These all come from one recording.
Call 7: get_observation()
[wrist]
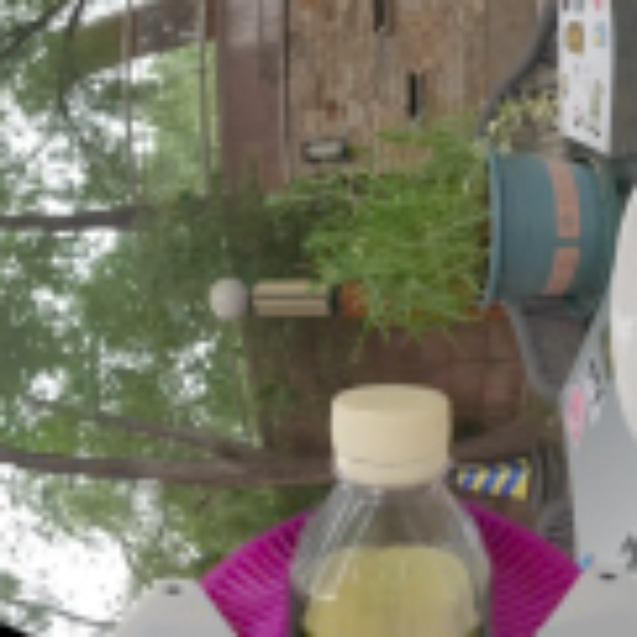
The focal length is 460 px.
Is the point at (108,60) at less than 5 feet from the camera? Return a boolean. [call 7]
False

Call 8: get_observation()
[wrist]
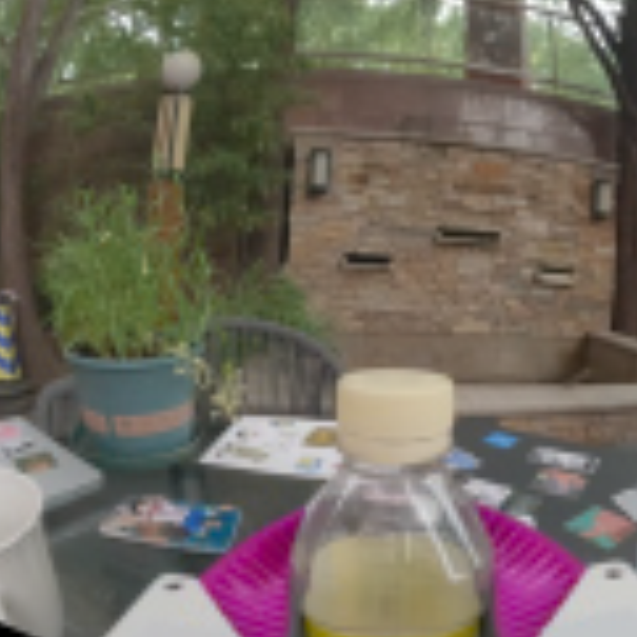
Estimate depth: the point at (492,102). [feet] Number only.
10.3

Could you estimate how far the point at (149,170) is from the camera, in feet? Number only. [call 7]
11.2

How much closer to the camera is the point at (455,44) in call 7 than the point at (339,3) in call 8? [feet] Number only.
1.4

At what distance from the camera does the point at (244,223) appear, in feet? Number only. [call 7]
9.9

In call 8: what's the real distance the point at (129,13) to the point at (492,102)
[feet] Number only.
9.6

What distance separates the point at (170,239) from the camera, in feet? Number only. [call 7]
10.5

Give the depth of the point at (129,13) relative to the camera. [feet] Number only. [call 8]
8.6

